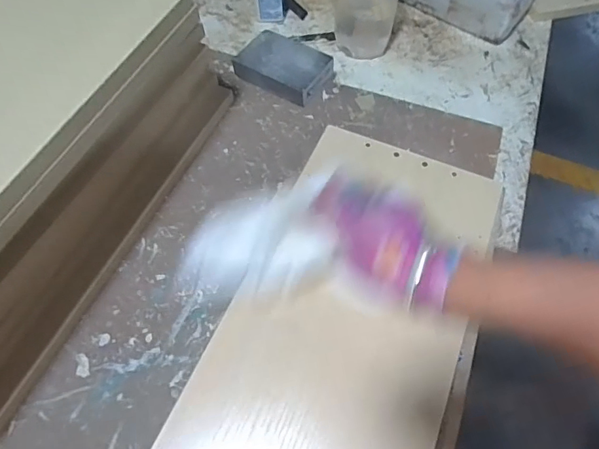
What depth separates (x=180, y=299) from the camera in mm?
415

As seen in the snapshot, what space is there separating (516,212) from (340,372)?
265 mm

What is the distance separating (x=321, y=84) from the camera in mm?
544

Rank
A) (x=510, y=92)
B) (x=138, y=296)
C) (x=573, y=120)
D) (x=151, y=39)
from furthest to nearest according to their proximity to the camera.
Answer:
(x=573, y=120) → (x=510, y=92) → (x=138, y=296) → (x=151, y=39)

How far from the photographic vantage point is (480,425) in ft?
3.764

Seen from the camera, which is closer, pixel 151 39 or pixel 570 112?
pixel 151 39

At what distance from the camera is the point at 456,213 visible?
1.427 ft

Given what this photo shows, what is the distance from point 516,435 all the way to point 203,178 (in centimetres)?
110.0

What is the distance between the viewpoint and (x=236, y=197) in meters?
0.471

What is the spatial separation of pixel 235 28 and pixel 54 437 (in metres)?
0.521

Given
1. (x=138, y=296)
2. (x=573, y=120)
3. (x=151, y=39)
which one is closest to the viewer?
(x=151, y=39)

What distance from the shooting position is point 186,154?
19.25 inches

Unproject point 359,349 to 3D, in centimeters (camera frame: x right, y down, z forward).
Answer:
(4.8, 10.1, 36.0)

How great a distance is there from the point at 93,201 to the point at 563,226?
154.1 centimetres

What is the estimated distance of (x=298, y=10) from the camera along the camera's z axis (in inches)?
25.25

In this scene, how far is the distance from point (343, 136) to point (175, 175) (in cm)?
18.1

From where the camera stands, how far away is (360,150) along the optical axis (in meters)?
0.468

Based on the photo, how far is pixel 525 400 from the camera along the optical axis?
1145 mm

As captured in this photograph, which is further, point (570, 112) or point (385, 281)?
point (570, 112)

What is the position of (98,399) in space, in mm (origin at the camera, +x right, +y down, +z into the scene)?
(-162, 142, 376)

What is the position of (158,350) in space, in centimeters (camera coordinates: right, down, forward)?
(-12.0, 10.8, 39.3)

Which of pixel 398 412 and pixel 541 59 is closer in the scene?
pixel 398 412

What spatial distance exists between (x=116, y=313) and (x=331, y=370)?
198 mm
